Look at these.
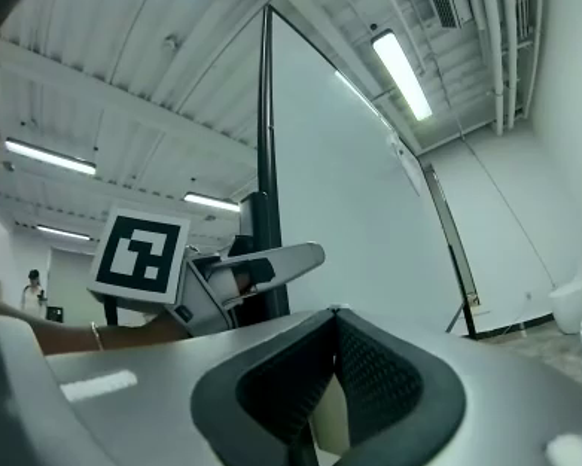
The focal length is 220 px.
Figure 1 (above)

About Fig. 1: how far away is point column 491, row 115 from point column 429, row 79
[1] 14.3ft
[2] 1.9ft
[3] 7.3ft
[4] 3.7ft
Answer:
[4]
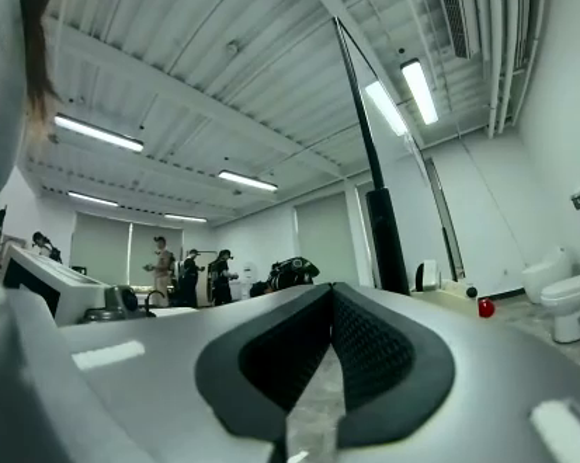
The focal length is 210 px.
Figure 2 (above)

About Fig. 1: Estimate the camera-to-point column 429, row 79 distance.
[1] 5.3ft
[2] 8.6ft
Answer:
[1]
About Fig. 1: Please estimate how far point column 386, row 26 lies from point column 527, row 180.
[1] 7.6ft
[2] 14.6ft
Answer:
[1]
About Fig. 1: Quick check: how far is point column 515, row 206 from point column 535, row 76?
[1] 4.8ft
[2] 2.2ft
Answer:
[1]
